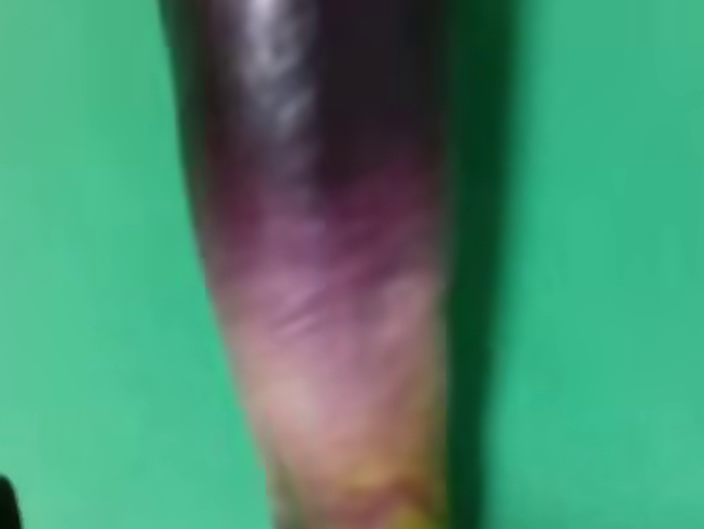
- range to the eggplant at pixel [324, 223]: 16cm.
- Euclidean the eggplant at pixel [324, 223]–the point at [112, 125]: 6cm.
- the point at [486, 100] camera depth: 19cm.
